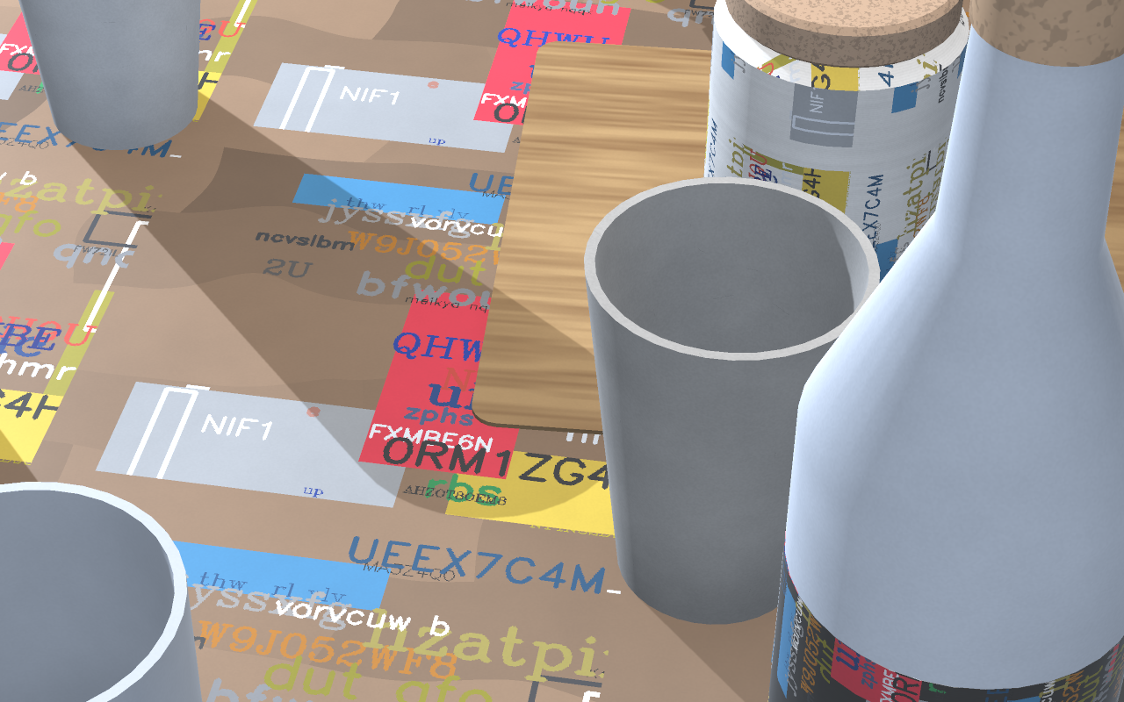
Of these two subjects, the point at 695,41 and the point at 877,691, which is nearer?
the point at 877,691

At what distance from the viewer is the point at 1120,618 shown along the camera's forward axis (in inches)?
19.18

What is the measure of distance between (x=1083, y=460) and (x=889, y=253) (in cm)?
34.6

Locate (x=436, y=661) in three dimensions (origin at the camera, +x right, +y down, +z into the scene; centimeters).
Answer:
(-3.6, 8.9, 68.8)

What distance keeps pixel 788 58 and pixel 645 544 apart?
0.557ft

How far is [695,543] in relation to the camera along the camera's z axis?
0.675m

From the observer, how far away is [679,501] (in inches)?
26.14

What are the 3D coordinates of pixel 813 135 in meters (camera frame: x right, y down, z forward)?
(0.080, -0.068, 0.764)

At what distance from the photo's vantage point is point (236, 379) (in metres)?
0.781

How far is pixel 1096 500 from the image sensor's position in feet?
1.511

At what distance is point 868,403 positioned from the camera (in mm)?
466

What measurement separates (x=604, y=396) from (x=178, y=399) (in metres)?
0.174

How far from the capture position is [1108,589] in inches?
18.71

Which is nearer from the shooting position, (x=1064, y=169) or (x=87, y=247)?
(x=1064, y=169)

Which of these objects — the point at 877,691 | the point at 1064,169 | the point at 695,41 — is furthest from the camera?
the point at 695,41

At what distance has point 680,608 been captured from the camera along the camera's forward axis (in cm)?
69.8

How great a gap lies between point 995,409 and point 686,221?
241 millimetres

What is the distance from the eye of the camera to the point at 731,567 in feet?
2.235

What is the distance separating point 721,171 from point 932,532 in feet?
1.157

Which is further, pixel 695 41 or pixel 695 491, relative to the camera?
pixel 695 41

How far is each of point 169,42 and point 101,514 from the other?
293 mm

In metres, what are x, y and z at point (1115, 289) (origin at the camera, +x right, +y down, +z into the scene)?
(0.105, -0.012, 0.457)

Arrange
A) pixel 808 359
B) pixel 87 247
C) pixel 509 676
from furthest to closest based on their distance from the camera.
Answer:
pixel 87 247 > pixel 509 676 > pixel 808 359
